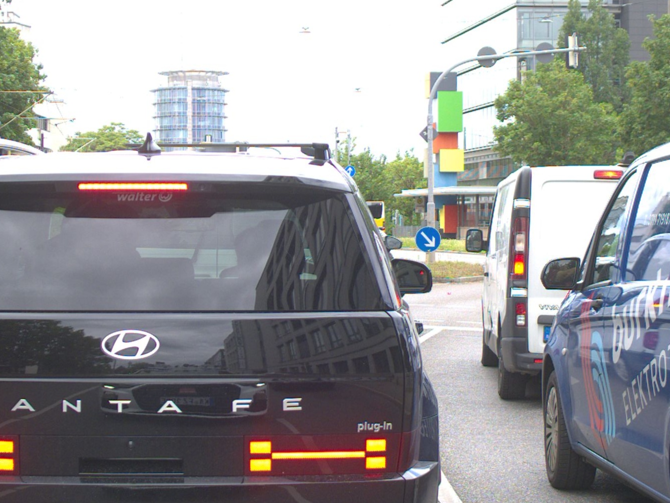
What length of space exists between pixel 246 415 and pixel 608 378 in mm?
3756

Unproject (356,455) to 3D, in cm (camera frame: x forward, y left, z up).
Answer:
(491, -6, -58)

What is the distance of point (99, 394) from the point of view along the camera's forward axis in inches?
191

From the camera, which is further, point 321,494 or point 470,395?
point 470,395

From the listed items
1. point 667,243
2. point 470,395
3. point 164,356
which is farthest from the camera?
point 470,395

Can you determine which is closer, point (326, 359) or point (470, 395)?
point (326, 359)

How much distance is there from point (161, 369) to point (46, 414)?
0.38m

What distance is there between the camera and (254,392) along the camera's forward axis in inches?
193

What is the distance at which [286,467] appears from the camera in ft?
16.3

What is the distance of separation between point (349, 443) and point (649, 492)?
10.9 ft

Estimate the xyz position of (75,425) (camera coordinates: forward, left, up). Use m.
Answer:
(4.83, 0.74, -0.49)

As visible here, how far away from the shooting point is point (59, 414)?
16.0 feet

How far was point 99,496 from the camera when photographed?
4899 mm

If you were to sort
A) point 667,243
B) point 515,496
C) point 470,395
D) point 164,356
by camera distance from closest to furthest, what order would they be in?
point 164,356 < point 667,243 < point 515,496 < point 470,395

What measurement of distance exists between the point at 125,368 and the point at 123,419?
0.15m

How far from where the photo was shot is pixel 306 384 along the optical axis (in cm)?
482

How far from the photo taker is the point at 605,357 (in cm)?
848

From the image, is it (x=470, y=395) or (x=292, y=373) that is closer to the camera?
(x=292, y=373)

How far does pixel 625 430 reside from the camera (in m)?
7.89

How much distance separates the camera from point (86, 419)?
4825 millimetres

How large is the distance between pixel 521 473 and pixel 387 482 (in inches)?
212

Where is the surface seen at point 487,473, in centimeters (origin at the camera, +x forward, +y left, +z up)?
(1016, -90, -130)

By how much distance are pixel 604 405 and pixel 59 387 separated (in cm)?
417
